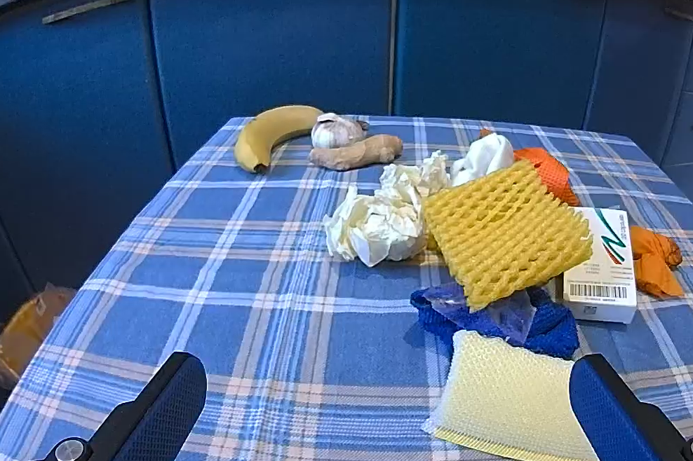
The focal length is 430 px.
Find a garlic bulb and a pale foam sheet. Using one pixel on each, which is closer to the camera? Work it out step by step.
Garlic bulb: pixel (335, 131), depth ≈ 42.4 cm
Pale foam sheet: pixel (510, 408), depth ≈ 18.2 cm
Depths: 18.2 < 42.4
Closer to the camera: pale foam sheet
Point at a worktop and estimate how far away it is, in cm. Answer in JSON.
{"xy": [276, 313], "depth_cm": 25.6}
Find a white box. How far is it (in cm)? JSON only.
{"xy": [602, 264], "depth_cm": 26.1}
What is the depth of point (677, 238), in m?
0.334
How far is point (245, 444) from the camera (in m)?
0.181
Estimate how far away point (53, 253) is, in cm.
62.7
